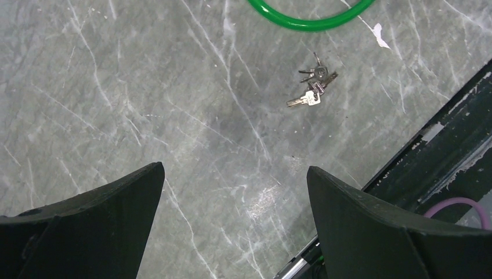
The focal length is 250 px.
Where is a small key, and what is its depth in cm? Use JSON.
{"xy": [308, 99], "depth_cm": 30.6}
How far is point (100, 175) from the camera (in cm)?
31.6
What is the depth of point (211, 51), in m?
0.296
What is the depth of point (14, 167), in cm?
31.2
